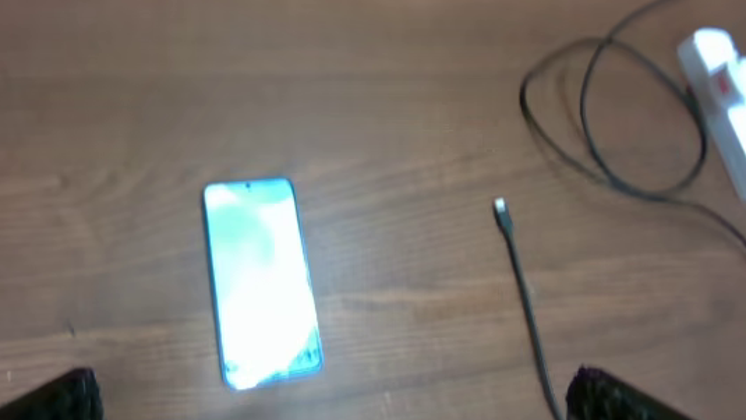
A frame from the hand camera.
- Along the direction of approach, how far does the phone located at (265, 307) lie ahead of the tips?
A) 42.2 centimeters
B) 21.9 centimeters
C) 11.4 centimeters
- B
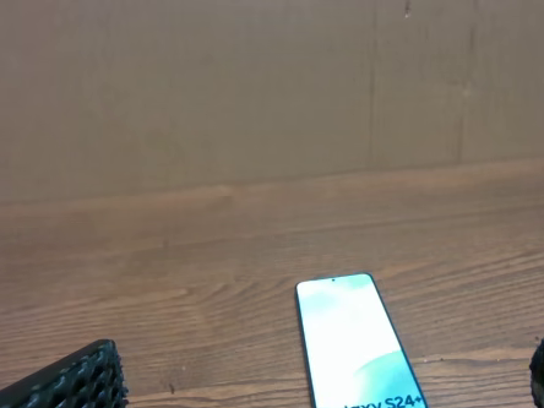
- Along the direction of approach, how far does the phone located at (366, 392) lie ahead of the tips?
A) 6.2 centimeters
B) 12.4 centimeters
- B
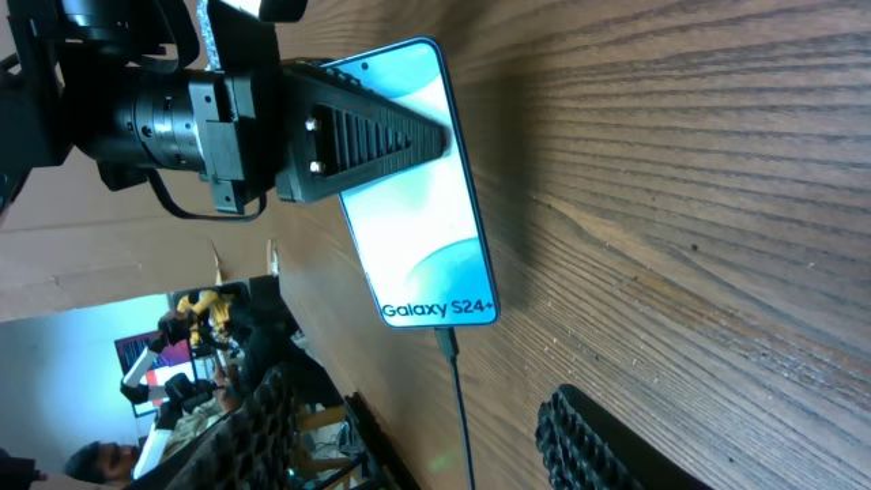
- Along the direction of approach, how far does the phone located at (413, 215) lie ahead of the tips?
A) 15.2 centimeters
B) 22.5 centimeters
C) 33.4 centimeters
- A
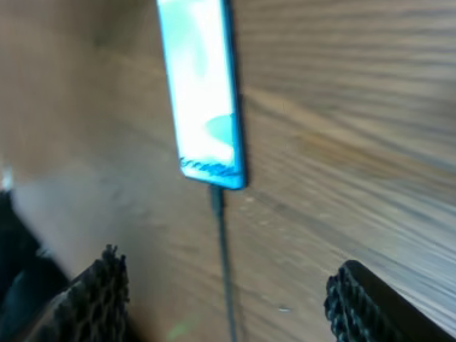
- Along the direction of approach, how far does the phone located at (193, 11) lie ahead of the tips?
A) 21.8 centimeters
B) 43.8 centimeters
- A
